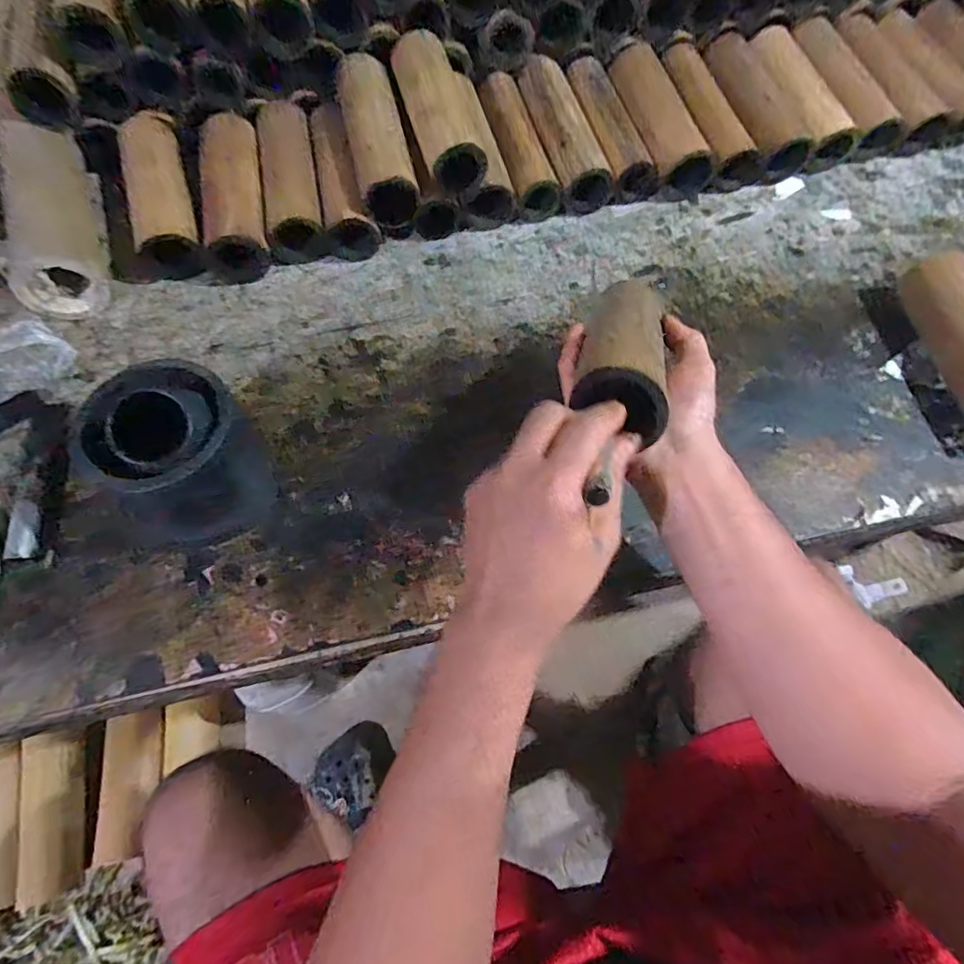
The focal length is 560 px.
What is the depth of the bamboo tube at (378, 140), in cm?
54.4
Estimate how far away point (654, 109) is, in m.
0.59
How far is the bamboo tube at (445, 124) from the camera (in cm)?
54.4
